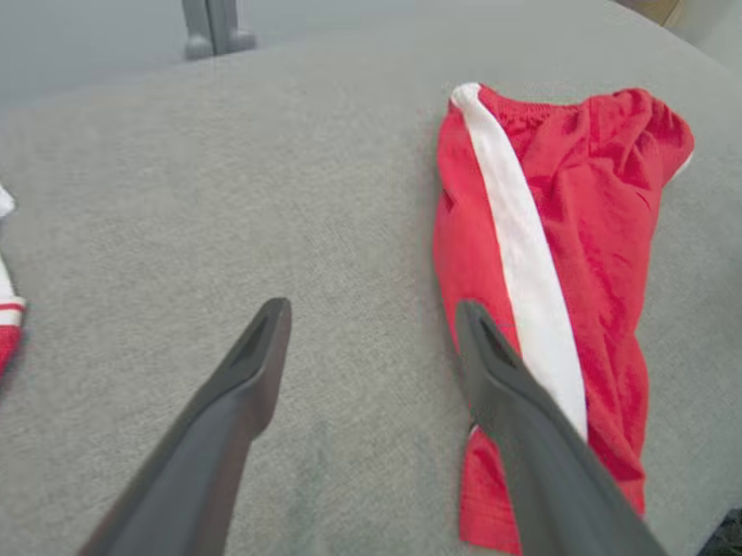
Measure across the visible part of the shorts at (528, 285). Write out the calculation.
Actual span ≈ 11.2 cm
Edges: (437, 273), (643, 301)
Apparent span = √((643 - 437)² + (301 - 273)²) = 208 px
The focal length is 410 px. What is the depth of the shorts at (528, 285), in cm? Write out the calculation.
Depth = focal length × actual span / apparent span = 410 × 11.2 / 208 = 22.1 cm
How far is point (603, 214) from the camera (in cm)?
24.0
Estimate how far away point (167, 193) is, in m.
0.254
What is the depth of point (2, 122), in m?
0.281
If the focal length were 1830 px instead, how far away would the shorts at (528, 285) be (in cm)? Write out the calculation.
Depth = focal length × actual span / apparent span = 1830 × 11.2 / 208 = 98.5 cm
